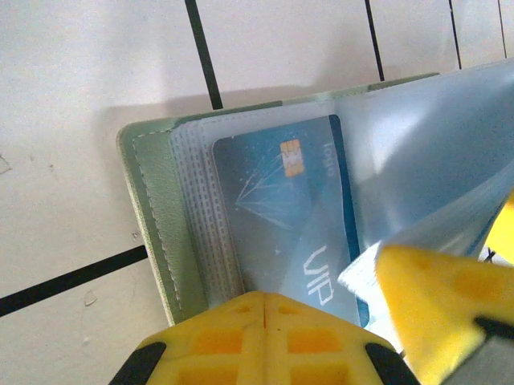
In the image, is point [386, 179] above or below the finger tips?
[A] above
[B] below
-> A
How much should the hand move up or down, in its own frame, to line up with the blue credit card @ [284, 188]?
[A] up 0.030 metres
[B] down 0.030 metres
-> A
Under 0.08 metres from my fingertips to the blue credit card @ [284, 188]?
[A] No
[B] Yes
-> B
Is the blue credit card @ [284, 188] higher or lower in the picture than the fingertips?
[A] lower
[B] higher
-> B
